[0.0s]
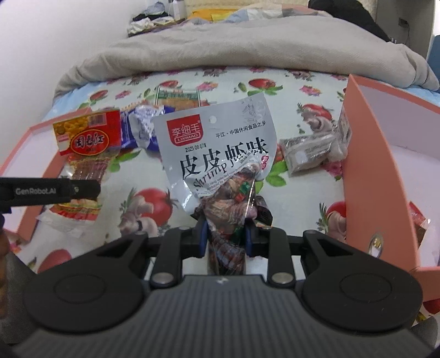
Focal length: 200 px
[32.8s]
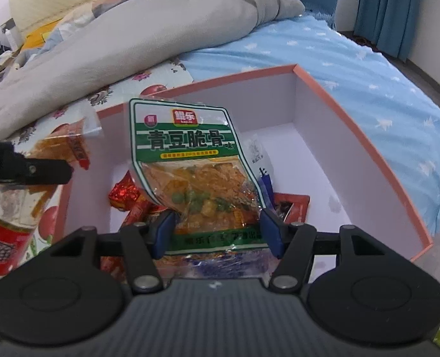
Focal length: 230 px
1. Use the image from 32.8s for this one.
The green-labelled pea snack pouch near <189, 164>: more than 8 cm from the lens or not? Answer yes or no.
yes
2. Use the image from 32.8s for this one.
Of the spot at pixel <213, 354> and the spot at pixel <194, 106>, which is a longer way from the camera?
the spot at pixel <194, 106>
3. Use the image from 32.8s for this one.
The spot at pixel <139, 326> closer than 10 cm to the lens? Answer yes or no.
yes
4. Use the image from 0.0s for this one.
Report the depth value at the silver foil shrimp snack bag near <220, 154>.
about 17.6 cm
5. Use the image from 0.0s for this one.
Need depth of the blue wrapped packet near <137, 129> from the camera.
about 33.2 cm
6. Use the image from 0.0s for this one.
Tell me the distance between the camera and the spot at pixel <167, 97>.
about 43.0 cm
